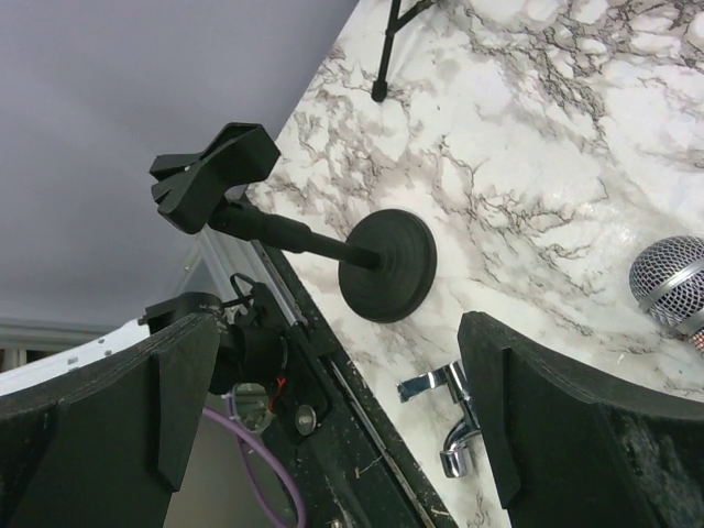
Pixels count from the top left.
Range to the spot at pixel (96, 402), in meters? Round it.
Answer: 0.08
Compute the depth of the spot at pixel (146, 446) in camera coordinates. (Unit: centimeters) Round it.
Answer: 10
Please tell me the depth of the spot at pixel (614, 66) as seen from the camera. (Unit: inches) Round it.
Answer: 12
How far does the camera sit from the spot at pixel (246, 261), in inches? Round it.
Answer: 23
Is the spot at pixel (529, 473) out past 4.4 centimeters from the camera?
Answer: yes
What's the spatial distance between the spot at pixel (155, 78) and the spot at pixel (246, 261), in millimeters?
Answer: 251
